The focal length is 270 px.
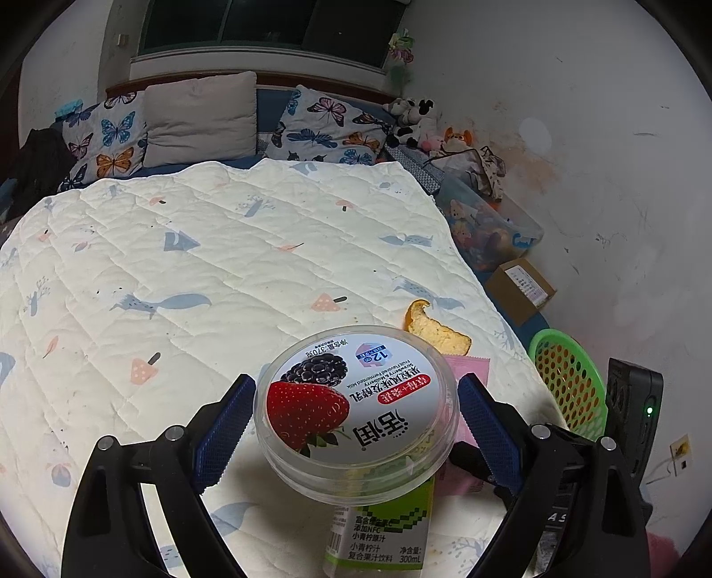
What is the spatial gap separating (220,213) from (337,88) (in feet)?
5.480

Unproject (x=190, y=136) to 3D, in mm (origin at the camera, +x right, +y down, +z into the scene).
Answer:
(-784, -793, 949)

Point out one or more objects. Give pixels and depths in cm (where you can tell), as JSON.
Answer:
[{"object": "bed quilt", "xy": [178, 267], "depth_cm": 23.8}, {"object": "lime juice bottle", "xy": [378, 534], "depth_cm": 10.6}, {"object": "green basket", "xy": [568, 383], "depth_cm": 43.3}, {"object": "clear yogurt tub", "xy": [356, 411]}]

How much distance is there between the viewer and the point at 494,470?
0.071 metres

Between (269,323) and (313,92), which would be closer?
(269,323)

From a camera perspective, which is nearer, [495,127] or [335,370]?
[335,370]

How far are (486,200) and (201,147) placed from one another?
136.7 centimetres

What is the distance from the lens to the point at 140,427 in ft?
0.447

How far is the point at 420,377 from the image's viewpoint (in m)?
0.112

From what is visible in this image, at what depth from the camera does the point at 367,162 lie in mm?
1289

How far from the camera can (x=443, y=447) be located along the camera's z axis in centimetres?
9.6

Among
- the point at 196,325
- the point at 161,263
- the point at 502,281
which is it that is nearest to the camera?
the point at 196,325

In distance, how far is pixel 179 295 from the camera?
218mm

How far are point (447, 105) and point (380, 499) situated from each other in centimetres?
177.6

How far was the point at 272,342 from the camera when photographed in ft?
0.720

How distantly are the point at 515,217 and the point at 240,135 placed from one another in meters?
1.336

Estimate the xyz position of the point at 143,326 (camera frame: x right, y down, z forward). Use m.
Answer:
(-0.184, 0.021, 0.186)

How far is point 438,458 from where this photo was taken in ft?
0.308
